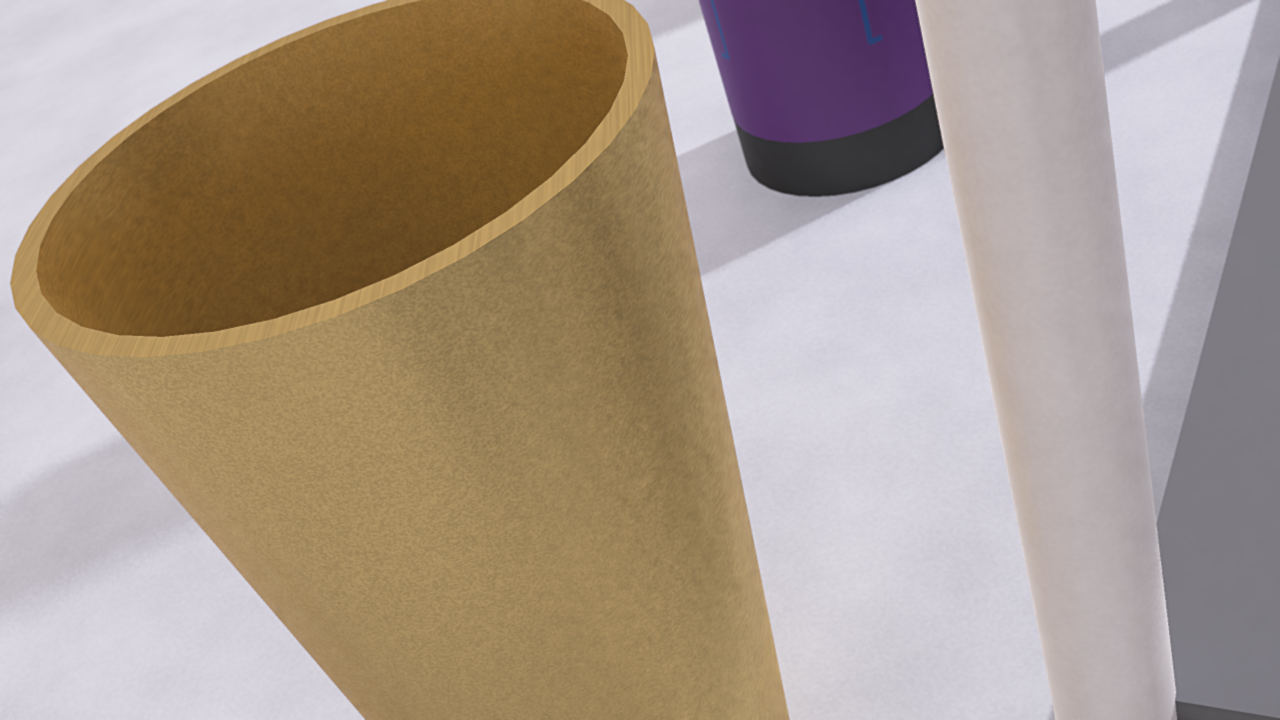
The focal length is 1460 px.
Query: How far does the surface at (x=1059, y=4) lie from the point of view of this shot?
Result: 12.8 cm
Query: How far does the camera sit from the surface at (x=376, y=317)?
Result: 13.3 cm
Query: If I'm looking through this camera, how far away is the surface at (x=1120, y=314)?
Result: 15.1 cm
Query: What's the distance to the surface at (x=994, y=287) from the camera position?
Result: 14.9 cm
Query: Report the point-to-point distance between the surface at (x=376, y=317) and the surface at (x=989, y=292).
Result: 6.3 cm
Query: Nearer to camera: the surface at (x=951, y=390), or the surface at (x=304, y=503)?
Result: the surface at (x=304, y=503)
